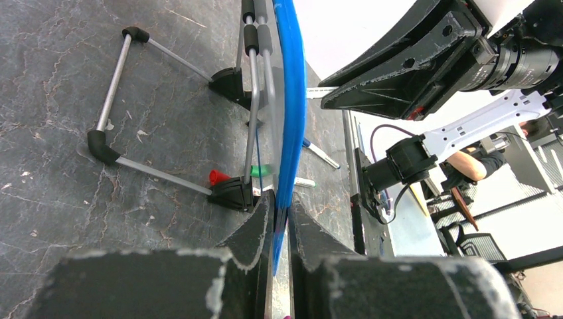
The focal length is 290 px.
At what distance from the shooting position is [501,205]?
2873 mm

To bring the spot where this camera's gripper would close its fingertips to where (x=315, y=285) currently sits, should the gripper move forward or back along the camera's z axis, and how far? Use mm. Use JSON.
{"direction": "back", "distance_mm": 116}

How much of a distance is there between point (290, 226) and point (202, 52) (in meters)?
0.331

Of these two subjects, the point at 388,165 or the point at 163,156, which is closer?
the point at 163,156

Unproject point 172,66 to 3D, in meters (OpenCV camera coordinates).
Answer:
(-0.121, -0.101, 0.306)

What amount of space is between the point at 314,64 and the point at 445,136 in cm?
41.6

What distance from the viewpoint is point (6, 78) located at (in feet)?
0.566

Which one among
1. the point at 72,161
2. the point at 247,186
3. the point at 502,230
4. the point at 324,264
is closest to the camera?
the point at 324,264

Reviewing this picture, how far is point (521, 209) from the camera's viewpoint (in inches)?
110.39

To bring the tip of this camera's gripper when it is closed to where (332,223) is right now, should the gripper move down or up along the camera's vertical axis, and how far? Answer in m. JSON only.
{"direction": "down", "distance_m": 0.075}

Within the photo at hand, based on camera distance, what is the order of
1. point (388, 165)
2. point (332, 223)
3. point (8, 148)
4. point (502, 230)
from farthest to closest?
point (502, 230) > point (388, 165) > point (332, 223) > point (8, 148)

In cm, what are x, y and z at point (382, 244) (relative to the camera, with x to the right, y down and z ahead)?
(17.9, 15.5, 53.5)

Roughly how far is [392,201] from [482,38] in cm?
54.1

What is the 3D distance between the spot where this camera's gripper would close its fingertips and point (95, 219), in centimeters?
11.9

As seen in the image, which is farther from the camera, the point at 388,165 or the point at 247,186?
the point at 388,165

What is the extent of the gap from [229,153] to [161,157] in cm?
8.5

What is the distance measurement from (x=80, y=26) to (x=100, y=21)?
0.079ft

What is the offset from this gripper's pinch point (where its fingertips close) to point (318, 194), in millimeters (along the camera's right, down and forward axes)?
(50, 32, 284)

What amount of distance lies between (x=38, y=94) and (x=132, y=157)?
68 millimetres

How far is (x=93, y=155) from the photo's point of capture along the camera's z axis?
19.1cm

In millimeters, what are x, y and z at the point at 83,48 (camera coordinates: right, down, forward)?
(-161, -89, 226)

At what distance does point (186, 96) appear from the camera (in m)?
0.299

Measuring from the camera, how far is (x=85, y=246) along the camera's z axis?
0.164 m

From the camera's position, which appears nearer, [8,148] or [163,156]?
[8,148]

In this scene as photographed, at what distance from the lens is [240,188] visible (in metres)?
0.255

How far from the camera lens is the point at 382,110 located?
275 mm

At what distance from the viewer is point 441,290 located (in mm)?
32
